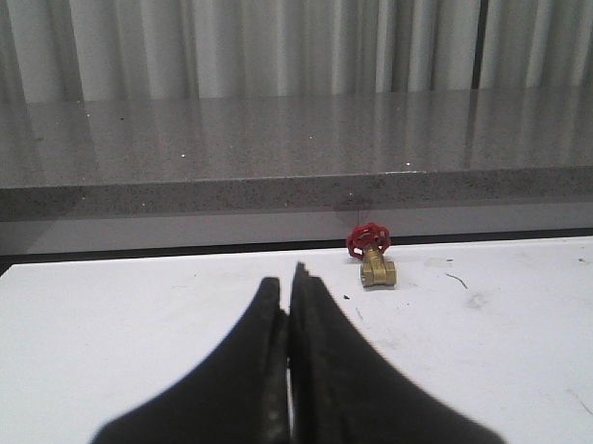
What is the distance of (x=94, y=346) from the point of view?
1.393ft

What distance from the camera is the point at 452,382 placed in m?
0.374

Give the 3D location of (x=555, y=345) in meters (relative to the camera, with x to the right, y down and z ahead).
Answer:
(0.220, 0.105, 0.411)

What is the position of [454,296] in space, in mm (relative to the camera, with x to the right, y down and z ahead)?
(160, 75, 484)

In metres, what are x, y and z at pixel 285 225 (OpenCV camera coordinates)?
(-0.013, 0.004, 0.583)

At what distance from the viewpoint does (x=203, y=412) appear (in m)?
0.065

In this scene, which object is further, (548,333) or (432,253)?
(432,253)

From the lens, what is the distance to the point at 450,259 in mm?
557

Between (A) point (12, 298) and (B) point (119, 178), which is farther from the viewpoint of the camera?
(B) point (119, 178)

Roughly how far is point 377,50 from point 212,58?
350 mm

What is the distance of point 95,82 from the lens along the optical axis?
104.2 cm

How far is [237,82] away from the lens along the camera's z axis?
3.414 ft

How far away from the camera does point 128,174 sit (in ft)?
1.884

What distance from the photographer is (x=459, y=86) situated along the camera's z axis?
3.467 ft

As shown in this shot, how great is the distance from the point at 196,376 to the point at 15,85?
4.003 ft

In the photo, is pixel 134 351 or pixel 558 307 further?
pixel 558 307

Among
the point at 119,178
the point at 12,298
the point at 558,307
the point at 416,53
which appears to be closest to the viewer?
the point at 558,307

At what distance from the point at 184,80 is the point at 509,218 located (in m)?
0.767

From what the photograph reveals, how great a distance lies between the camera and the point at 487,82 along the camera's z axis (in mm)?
1043

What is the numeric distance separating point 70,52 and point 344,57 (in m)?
0.611

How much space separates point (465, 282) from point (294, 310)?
0.436m

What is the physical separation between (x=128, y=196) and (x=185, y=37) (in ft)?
1.976

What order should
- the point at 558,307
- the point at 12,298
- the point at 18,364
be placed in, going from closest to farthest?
1. the point at 18,364
2. the point at 558,307
3. the point at 12,298
